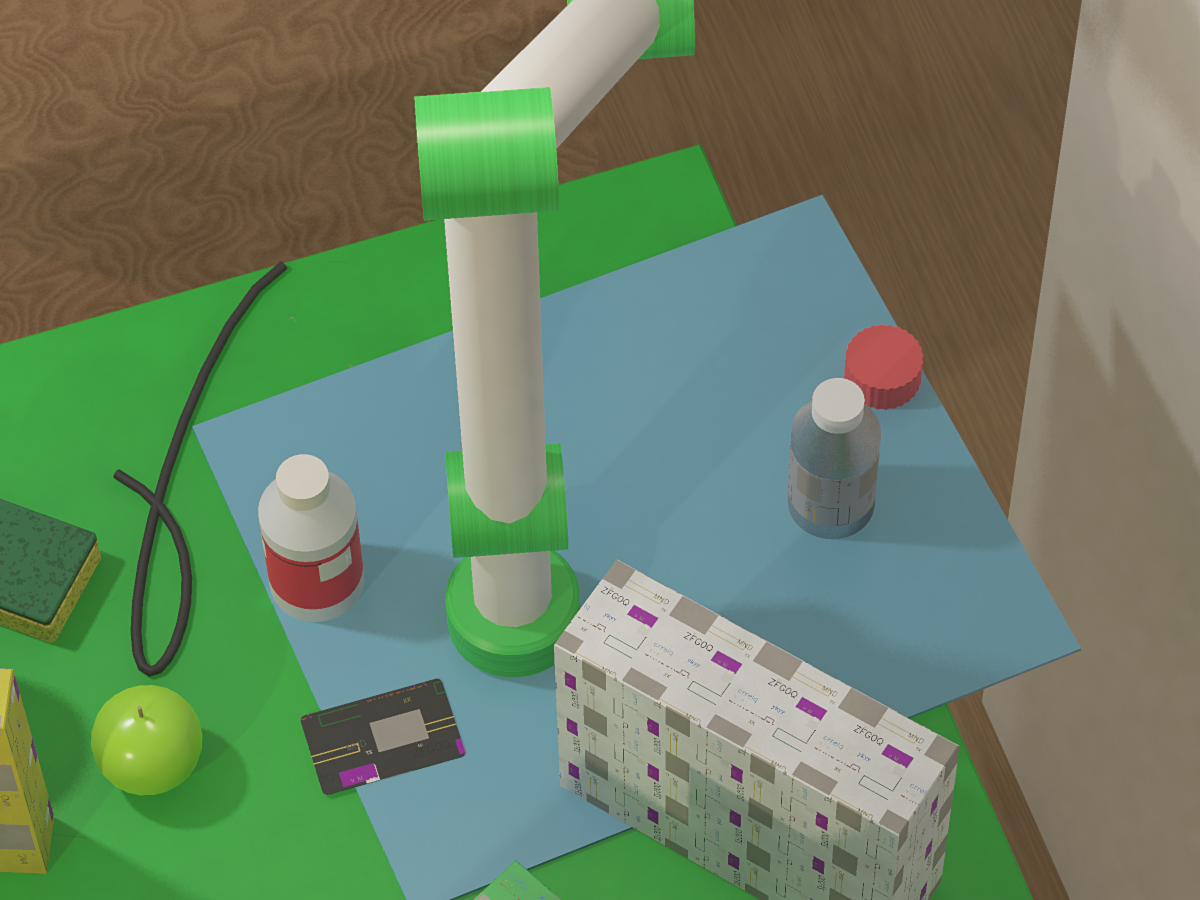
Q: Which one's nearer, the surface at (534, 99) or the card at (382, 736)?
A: the surface at (534, 99)
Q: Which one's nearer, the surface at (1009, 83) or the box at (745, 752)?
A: the box at (745, 752)
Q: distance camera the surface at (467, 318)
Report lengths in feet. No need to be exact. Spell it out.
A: seven feet
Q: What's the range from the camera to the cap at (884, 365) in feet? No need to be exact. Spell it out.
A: eight feet
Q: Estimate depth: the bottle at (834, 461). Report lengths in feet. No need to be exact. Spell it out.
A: eight feet
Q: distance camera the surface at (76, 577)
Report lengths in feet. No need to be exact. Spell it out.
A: eight feet
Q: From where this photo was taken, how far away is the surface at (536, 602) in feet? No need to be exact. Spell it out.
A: eight feet
